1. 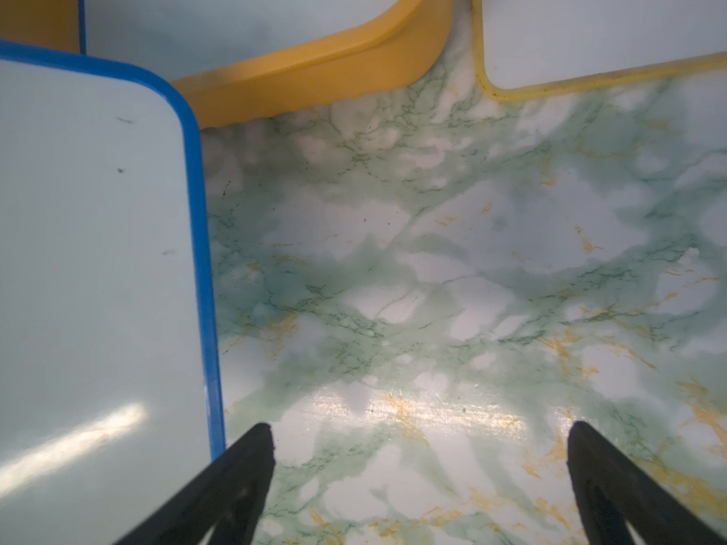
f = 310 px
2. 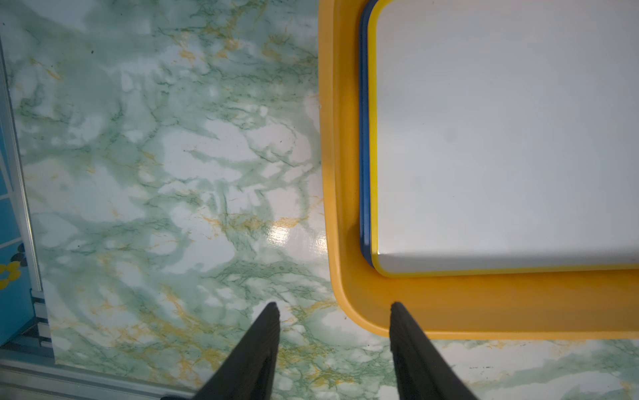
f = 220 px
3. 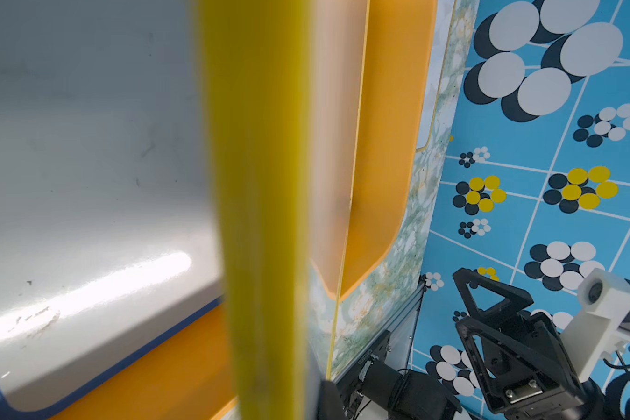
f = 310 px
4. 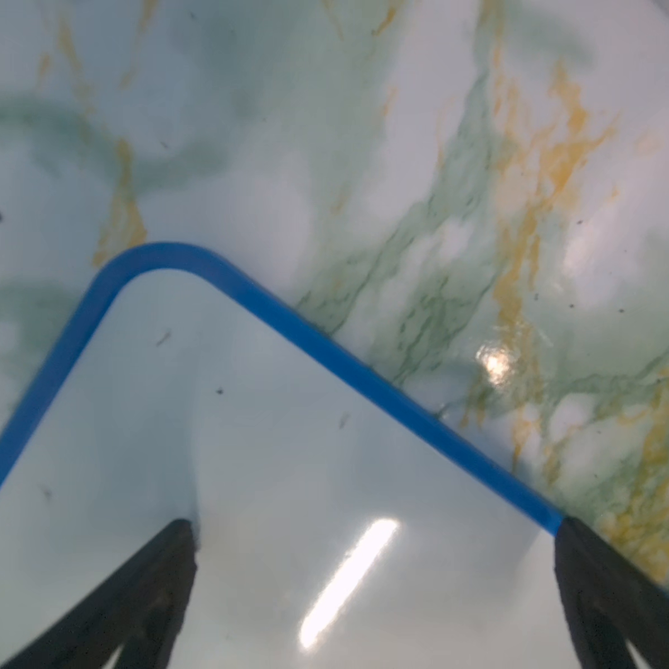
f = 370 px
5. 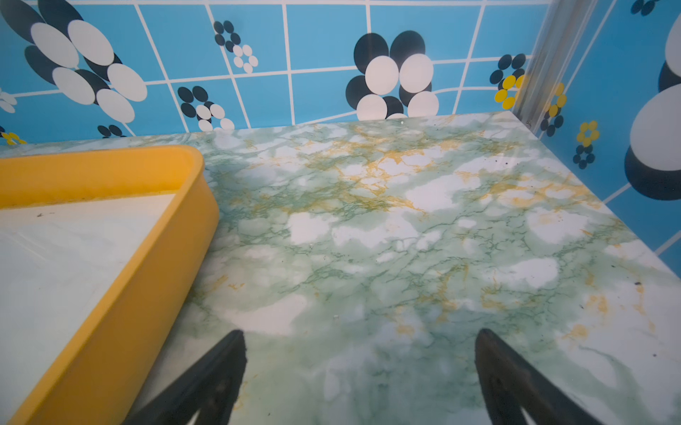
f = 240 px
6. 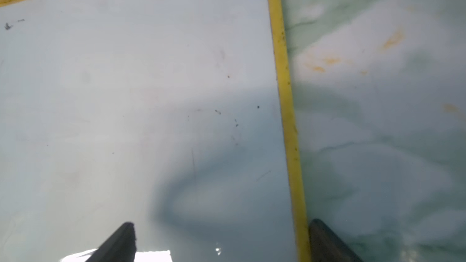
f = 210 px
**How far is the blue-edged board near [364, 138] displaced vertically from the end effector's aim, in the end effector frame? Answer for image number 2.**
up: 40 mm

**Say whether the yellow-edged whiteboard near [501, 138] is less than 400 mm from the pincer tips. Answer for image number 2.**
yes

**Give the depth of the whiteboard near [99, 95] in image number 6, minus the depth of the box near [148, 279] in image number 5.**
-21 mm

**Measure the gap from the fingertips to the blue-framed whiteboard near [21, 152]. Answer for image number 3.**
125 mm

